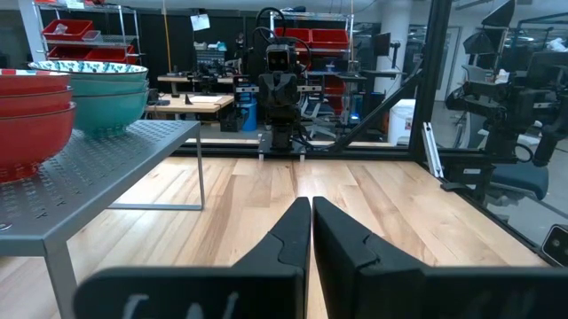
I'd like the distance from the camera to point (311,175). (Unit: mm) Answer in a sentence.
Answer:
From the lens, point (311,175) is about 661 mm away.
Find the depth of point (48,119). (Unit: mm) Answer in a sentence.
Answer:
From where the picture was taken, point (48,119) is about 211 mm away.
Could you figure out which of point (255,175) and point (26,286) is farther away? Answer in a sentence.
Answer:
Between point (255,175) and point (26,286), the greater distance from the camera belongs to point (255,175).
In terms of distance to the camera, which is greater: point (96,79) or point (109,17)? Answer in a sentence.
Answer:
Of the two, point (96,79) and point (109,17), the farther is point (109,17).
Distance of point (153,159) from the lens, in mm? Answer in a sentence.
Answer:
Along the camera's viewing axis, point (153,159) is 292 mm out.
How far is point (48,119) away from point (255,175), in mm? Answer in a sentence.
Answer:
Measured in 3D, the distance from point (48,119) to point (255,175) is 459 mm.
